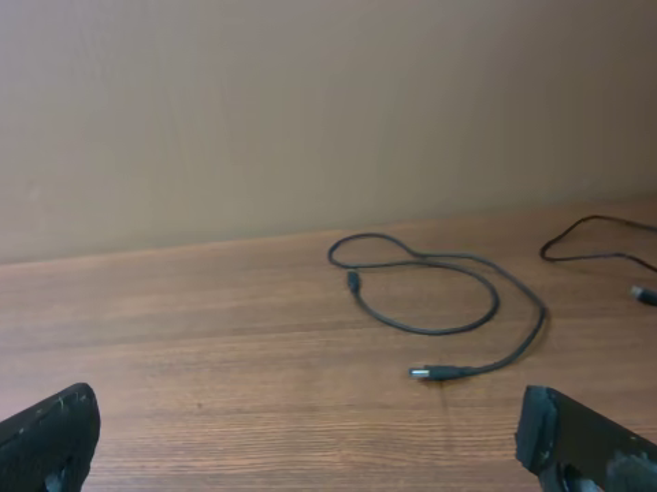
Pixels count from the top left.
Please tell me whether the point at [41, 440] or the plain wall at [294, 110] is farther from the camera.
plain wall at [294, 110]
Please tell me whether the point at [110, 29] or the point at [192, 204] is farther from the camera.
point at [192, 204]
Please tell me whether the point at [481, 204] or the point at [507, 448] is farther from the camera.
point at [481, 204]
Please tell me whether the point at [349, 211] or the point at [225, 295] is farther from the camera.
point at [349, 211]
